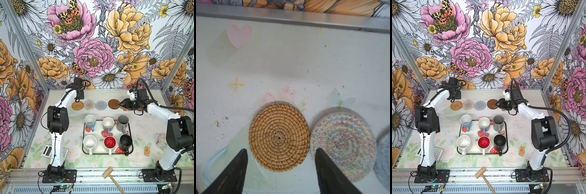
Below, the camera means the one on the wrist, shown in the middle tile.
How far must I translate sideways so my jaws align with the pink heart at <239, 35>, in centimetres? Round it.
Left by 8 cm.

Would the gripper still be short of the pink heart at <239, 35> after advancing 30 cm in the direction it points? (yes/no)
No.

